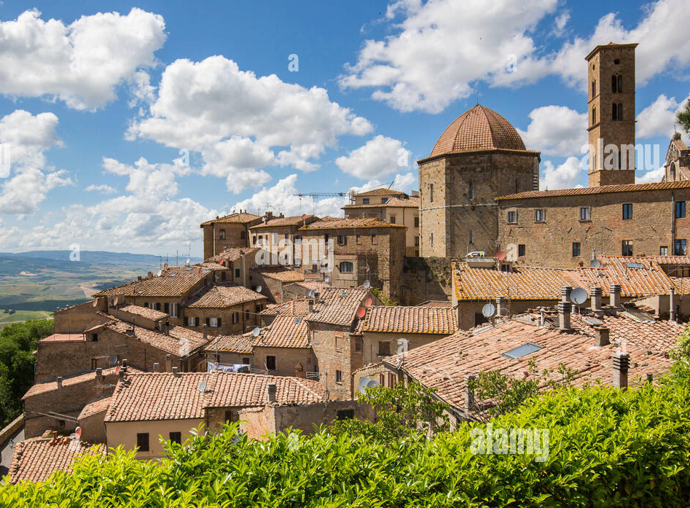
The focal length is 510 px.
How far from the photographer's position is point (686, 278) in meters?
25.1

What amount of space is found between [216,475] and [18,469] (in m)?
17.4

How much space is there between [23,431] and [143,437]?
2036cm

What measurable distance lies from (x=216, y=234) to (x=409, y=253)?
2571cm

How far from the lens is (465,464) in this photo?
502 cm

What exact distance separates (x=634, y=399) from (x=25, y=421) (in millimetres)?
33836

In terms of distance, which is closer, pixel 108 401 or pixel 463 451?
pixel 463 451

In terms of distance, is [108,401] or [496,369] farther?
[108,401]

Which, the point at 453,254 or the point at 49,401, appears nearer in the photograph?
the point at 49,401

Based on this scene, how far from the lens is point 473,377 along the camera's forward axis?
11492 mm

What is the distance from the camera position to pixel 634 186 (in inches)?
1514

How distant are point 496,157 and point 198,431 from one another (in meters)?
45.5

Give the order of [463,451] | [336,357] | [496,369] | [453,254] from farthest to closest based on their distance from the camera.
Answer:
[453,254] → [336,357] → [496,369] → [463,451]

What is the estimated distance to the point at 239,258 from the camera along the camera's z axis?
178 ft

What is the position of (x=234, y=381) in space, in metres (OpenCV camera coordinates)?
(-4.78, 5.52, 21.39)

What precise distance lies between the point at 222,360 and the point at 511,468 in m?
29.8

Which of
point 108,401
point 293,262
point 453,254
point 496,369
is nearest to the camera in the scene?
point 496,369

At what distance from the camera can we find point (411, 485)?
181 inches

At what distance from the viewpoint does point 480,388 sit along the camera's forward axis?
1037 cm

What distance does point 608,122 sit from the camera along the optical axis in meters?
51.6

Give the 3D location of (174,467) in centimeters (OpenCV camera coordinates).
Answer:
(-159, 199, 450)

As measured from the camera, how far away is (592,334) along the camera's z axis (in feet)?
49.3

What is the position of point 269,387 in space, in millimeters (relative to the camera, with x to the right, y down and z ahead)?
(-2829, 4954, 18445)
